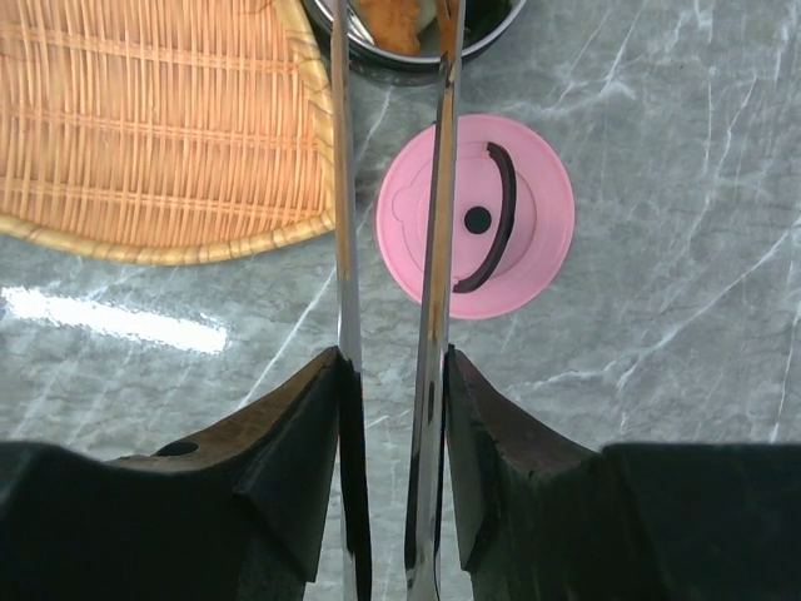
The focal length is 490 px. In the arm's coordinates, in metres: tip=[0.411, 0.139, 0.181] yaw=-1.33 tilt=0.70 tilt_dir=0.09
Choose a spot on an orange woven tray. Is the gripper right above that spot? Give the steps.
Orange woven tray: at (168, 128)
Where the gripper would land: (372, 278)
Gap right in the image ≈ -0.113 m
Gap up in the image ≈ 0.090 m
Image right, in the arm's axes = (cos(yaw), sin(yaw)) = (cos(-1.33), sin(-1.33)) = (0.238, -0.971)
Image up, in the arm's axes = (-sin(yaw), cos(yaw)) = (0.971, 0.238)
Move = gap right × image right + gap up × image up = -0.113 × (0.238, -0.971) + 0.090 × (0.971, 0.238) = (0.060, 0.131) m
Goal = tip + move = (0.411, 0.139) + (0.060, 0.131) = (0.471, 0.270) m
Distance to move = √(0.060² + 0.131²) = 0.144 m
Lined up (within 0.02 m)? 0.144 ≥ 0.02, so no
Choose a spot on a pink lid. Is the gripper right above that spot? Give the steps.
Pink lid: at (538, 244)
Where the gripper would land: (372, 278)
Gap right in the image ≈ 0.102 m
Gap up in the image ≈ 0.021 m
Image right, in the arm's axes = (cos(yaw), sin(yaw)) = (cos(-1.33), sin(-1.33)) = (0.238, -0.971)
Image up, in the arm's axes = (-sin(yaw), cos(yaw)) = (0.971, 0.238)
Move = gap right × image right + gap up × image up = 0.102 × (0.238, -0.971) + 0.021 × (0.971, 0.238) = (0.045, -0.094) m
Goal = tip + move = (0.411, 0.139) + (0.045, -0.094) = (0.456, 0.045) m
Distance to move = √(0.045² + (-0.094)²) = 0.104 m
Lined up (within 0.02 m)? 0.104 ≥ 0.02, so no
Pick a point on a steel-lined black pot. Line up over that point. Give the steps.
Steel-lined black pot: at (402, 68)
Where the gripper would land: (372, 278)
Gap right in the image ≈ 0.014 m
Gap up in the image ≈ 0.111 m
Image right, in the arm's axes = (cos(yaw), sin(yaw)) = (cos(-1.33), sin(-1.33)) = (0.238, -0.971)
Image up, in the arm's axes = (-sin(yaw), cos(yaw)) = (0.971, 0.238)
Move = gap right × image right + gap up × image up = 0.014 × (0.238, -0.971) + 0.111 × (0.971, 0.238) = (0.111, 0.013) m
Goal = tip + move = (0.411, 0.139) + (0.111, 0.013) = (0.522, 0.152) m
Distance to move = √(0.111² + 0.013²) = 0.112 m
Lined up already (within 0.02 m)? 0.112 ≥ 0.02, so no
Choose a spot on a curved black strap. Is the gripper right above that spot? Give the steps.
Curved black strap: at (498, 155)
Where the gripper would land: (372, 278)
Gap right in the image ≈ 0.069 m
Gap up in the image ≈ 0.073 m
Image right, in the arm's axes = (cos(yaw), sin(yaw)) = (cos(-1.33), sin(-1.33)) = (0.238, -0.971)
Image up, in the arm's axes = (-sin(yaw), cos(yaw)) = (0.971, 0.238)
Move = gap right × image right + gap up × image up = 0.069 × (0.238, -0.971) + 0.073 × (0.971, 0.238) = (0.087, -0.050) m
Goal = tip + move = (0.411, 0.139) + (0.087, -0.050) = (0.498, 0.089) m
Distance to move = √(0.087² + (-0.050)²) = 0.100 m
Lined up (within 0.02 m)? 0.100 ≥ 0.02, so no
